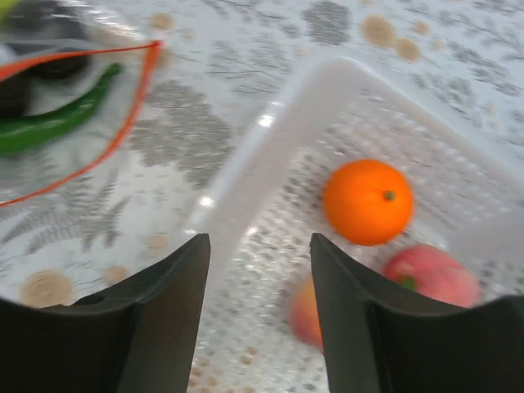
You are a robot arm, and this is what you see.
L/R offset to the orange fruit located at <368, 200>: Right: 8 cm.
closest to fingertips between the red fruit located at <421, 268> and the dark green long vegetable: The red fruit.
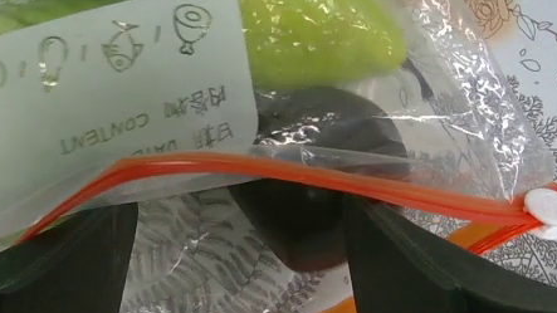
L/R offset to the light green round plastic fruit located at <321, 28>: Right: 3 cm.
